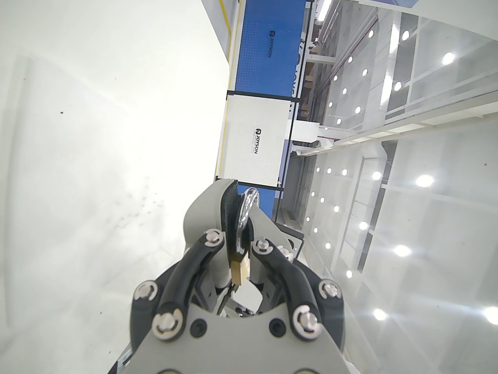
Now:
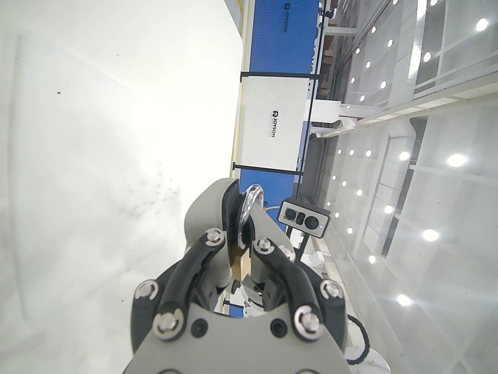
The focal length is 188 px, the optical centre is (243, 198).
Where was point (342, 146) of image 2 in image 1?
[321, 164]
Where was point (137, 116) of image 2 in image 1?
[129, 133]
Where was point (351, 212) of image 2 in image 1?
[329, 228]
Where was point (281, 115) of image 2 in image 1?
[264, 133]
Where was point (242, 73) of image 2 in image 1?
[228, 92]
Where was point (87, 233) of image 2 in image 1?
[74, 243]
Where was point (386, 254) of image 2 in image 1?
[361, 269]
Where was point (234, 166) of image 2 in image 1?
[217, 180]
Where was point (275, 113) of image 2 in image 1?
[258, 130]
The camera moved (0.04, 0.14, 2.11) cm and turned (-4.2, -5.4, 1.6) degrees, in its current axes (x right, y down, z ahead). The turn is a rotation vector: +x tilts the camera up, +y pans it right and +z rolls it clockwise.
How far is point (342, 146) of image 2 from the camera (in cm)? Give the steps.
In image 1: (321, 164)
Lens distortion: small
With the camera's turn undone = (321, 164) rotated by (4.2, 5.4, -1.6) degrees = (343, 145)
Parallax in x = 343 − 342 = 1 px, too small to triangulate
Depth by eye ≈ 636.0 cm
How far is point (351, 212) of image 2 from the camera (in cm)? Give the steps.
In image 1: (329, 228)
Lens distortion: small
With the camera's turn undone = (329, 228) rotated by (4.2, 5.4, -1.6) degrees = (351, 212)
Parallax in x = 351 − 351 = 0 px, too small to triangulate
Depth by eye ≈ 585.6 cm
